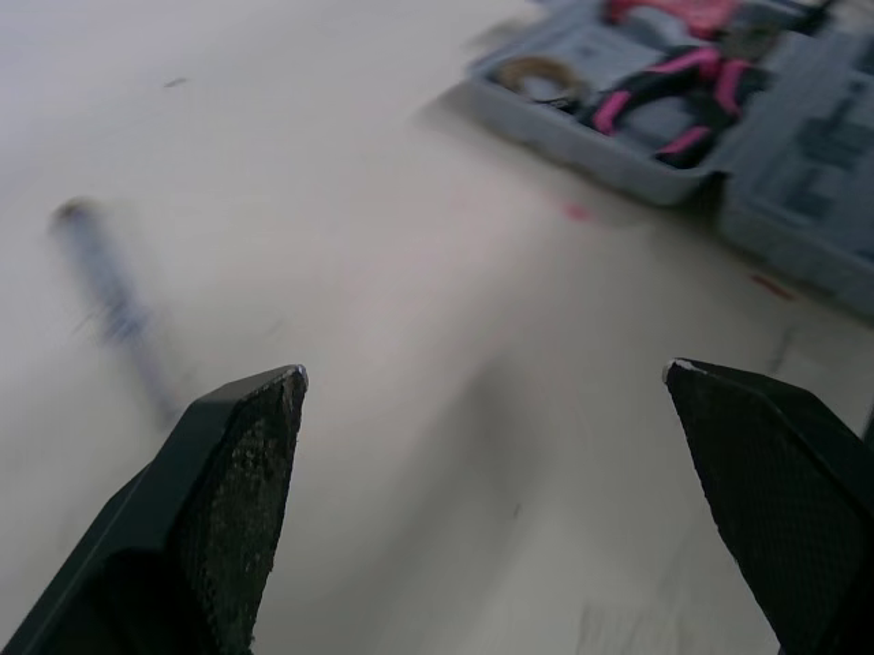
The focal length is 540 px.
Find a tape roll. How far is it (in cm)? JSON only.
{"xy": [511, 74], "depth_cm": 25.6}
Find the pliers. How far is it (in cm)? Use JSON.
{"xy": [717, 78], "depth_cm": 25.7}
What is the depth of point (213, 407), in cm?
7.2
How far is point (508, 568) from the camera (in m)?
0.141
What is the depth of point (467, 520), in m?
0.147
